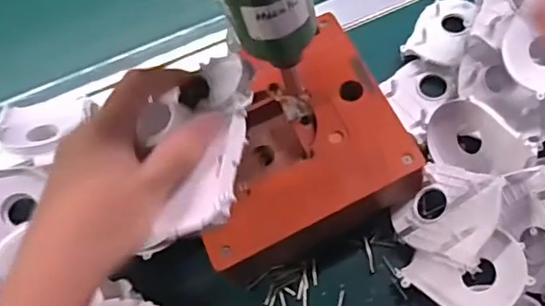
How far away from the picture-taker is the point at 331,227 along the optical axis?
43.0 centimetres

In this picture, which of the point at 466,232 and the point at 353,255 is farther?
the point at 353,255

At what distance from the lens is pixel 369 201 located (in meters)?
0.427

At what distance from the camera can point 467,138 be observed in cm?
41.2

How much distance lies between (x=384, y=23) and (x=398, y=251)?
24.2 centimetres

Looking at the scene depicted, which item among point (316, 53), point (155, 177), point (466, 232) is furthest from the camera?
point (316, 53)

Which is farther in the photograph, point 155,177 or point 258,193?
point 258,193

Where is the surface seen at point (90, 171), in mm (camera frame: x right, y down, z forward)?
(-88, 8, 301)

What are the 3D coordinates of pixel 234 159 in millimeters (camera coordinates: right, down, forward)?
(-19, 3, 313)

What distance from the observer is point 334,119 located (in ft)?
1.270

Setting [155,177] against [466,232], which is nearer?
[155,177]

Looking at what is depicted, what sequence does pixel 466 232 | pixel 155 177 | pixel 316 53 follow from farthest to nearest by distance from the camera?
pixel 316 53
pixel 466 232
pixel 155 177

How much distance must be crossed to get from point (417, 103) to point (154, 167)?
0.234m

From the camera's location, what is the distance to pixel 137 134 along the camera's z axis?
31.2 cm

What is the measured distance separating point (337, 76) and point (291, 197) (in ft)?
0.308

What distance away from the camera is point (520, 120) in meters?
0.405

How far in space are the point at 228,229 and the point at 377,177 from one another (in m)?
0.102

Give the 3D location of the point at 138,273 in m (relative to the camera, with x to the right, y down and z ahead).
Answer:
(-0.090, 0.083, 0.424)

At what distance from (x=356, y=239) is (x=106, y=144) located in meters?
0.199

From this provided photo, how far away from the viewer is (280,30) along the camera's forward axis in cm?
28.1

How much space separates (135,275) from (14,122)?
17.3 cm

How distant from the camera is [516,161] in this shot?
1.242 ft

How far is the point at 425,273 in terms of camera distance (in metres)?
0.382
